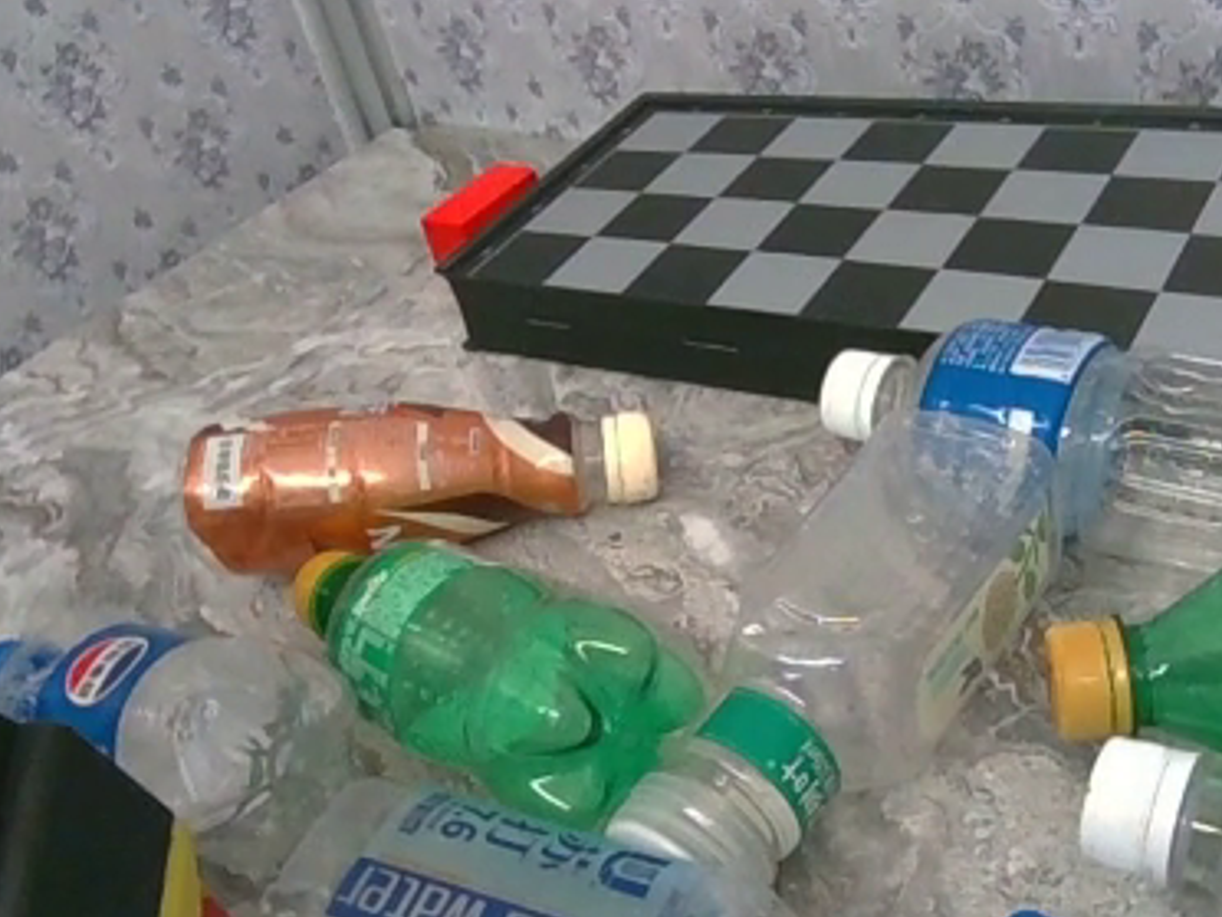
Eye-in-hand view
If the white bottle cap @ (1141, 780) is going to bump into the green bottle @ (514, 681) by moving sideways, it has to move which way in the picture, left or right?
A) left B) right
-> A
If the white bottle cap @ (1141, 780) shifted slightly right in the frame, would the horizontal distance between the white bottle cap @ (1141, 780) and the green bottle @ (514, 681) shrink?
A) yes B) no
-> B
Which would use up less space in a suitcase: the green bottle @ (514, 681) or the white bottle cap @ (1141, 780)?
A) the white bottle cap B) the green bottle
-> A
